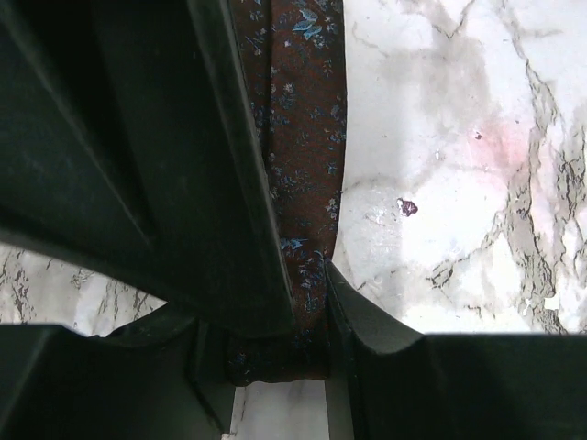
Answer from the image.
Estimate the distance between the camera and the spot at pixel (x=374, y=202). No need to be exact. Approx. 0.16 m
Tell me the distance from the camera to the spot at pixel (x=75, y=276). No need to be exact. Approx. 0.15 m
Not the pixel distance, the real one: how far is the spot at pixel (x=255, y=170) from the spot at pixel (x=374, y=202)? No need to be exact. Approx. 0.11 m
